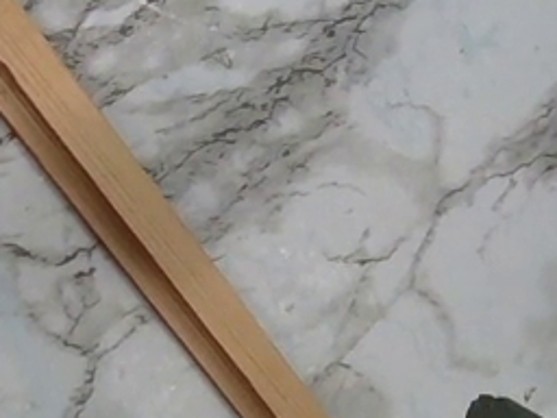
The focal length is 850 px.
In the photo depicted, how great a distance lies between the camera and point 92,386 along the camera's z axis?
26.8cm

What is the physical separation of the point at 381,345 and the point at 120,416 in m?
0.10

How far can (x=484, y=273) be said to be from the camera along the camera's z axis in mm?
337

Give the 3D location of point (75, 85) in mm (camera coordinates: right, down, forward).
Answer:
(-59, -35, 253)

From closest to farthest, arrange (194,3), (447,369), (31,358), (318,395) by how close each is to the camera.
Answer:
1. (31,358)
2. (194,3)
3. (318,395)
4. (447,369)

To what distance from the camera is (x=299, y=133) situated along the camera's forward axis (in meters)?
0.30

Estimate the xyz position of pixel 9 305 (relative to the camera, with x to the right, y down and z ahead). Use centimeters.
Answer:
(-8.2, 3.0, 25.7)

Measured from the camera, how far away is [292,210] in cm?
30.0

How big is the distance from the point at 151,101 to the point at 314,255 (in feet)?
0.26

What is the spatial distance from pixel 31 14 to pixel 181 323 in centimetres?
10.6

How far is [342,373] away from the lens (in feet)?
1.01

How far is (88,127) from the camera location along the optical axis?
25.4cm

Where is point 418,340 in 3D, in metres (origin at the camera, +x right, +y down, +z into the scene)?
(0.053, 0.051, 0.323)

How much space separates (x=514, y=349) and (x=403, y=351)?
0.178 feet

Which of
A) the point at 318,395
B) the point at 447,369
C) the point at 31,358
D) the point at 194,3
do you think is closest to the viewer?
the point at 31,358

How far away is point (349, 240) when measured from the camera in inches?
12.19

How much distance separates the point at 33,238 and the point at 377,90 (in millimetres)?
133

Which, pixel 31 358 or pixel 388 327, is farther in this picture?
pixel 388 327

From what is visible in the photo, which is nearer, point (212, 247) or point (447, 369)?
point (212, 247)

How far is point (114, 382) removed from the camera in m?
0.27

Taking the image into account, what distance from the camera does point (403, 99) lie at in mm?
319
